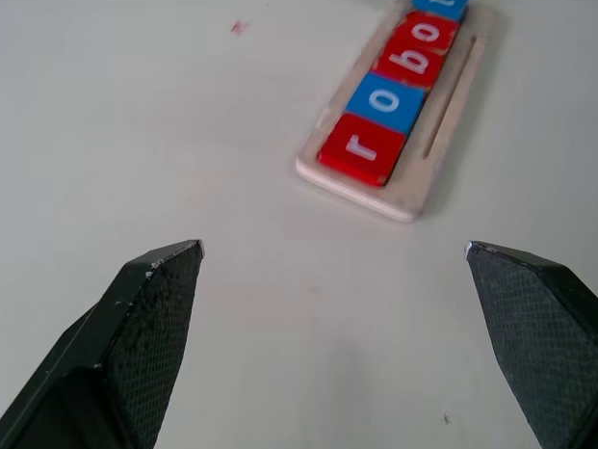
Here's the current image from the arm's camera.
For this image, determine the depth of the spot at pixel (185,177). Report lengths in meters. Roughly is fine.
~0.16 meters.

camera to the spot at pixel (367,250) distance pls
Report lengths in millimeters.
~154 millimeters.

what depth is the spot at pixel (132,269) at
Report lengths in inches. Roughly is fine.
~3 inches.

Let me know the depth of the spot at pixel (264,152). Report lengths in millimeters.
~169 millimeters.

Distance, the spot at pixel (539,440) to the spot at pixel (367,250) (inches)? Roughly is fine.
~4 inches.

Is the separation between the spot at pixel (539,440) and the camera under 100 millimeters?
Yep.

